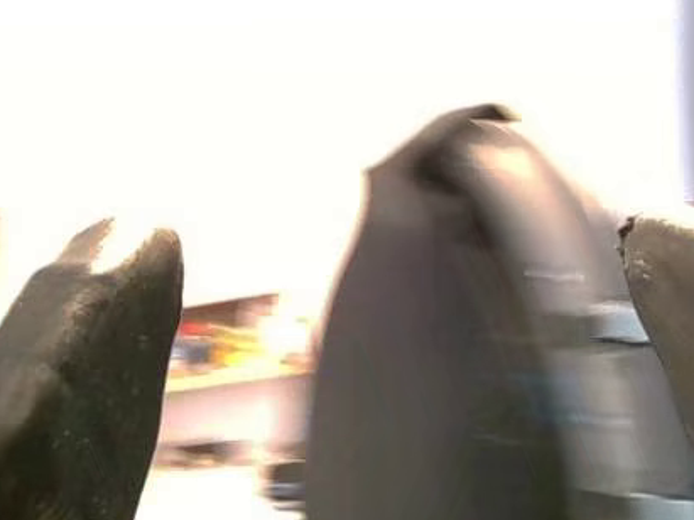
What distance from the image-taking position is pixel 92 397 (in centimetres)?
6.4

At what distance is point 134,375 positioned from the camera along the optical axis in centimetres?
7.3

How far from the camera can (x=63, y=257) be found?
7.4 cm

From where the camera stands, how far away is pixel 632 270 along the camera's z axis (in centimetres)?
10.0

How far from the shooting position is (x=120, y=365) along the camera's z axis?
0.070 m

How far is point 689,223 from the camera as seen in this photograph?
84 millimetres

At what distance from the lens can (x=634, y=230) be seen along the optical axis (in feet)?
0.330

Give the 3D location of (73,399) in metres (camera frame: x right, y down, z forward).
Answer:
(-0.025, 0.013, 0.061)

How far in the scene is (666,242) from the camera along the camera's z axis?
0.088 metres

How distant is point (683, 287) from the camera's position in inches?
3.28

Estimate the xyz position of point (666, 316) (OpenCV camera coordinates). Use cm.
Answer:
(4.2, 0.7, 8.9)
